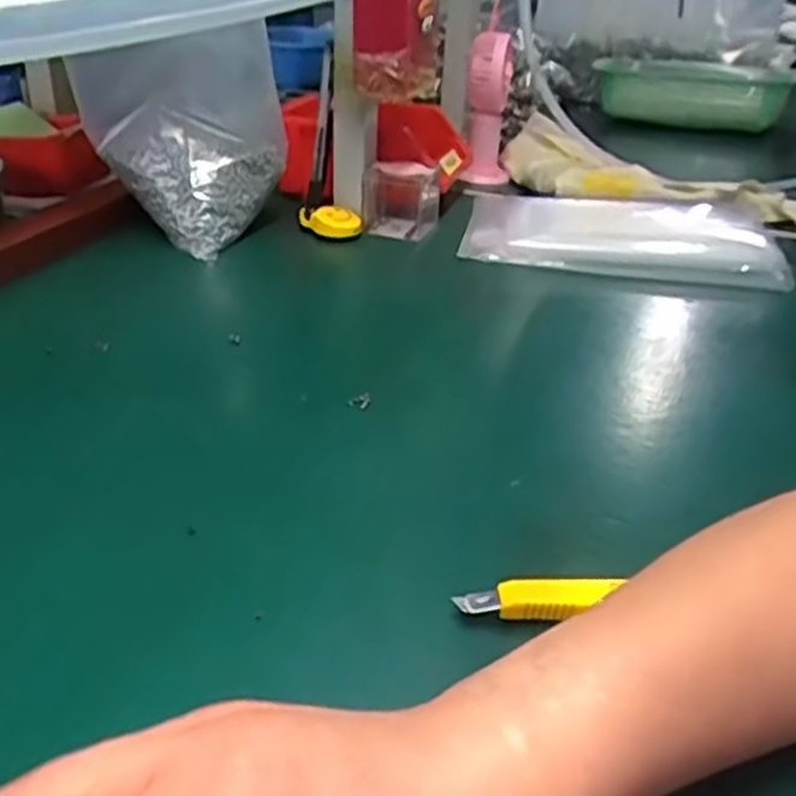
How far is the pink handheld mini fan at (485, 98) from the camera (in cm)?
93.2
